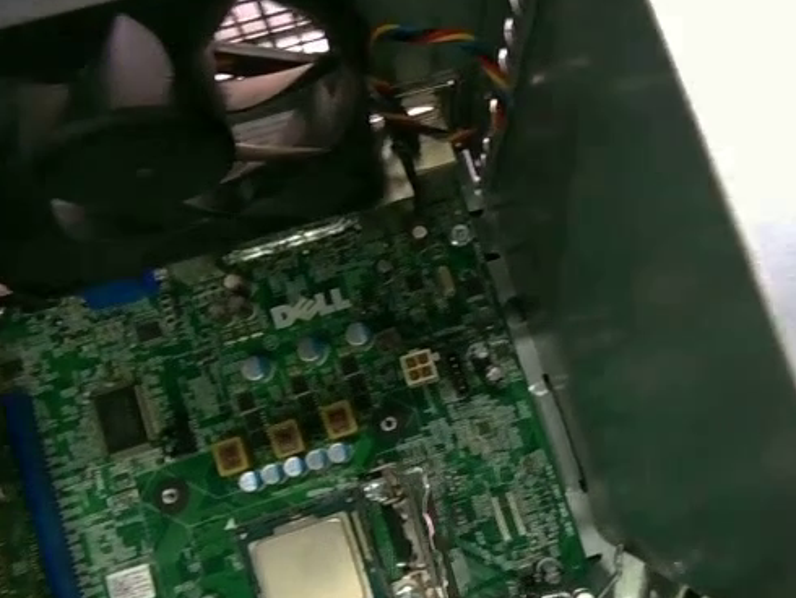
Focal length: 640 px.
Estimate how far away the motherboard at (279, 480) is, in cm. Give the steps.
Actual size ≈ 16.3 cm
Edge pixels: (41, 546), (534, 410)
Size in pixels = √((534 - 41)² + (546 - 410)²) = 511 px
Distance from the camera = focal length × actual size / size in pixels = 640 × 16.3 / 511 = 20.4 cm
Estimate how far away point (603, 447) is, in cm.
18.9
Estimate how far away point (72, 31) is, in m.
0.10
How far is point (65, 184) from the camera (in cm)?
12.1
